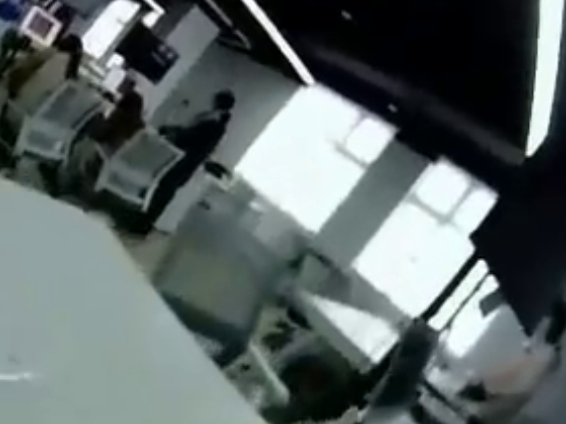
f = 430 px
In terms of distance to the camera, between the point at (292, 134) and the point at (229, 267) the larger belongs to the point at (292, 134).
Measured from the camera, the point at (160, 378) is 2.2 ft away.
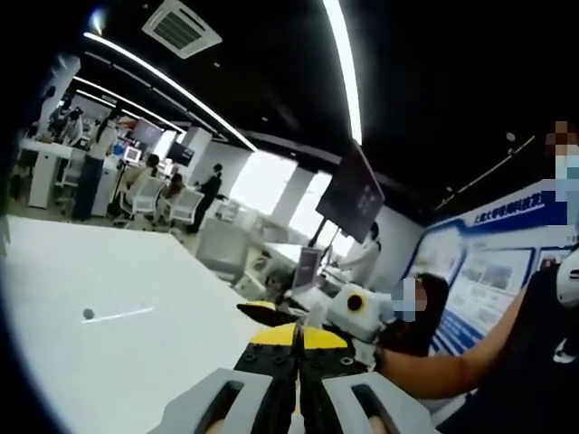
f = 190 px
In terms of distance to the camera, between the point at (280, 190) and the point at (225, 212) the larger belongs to the point at (280, 190).
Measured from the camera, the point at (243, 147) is 16.9 ft away.
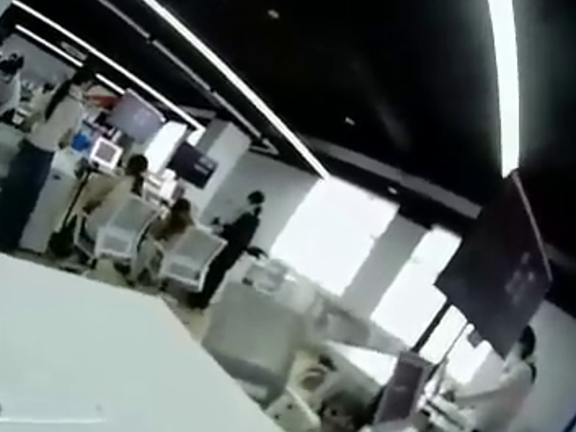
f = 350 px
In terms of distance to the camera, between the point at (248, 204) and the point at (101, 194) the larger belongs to the point at (248, 204).
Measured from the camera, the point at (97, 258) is 7.4 ft away.
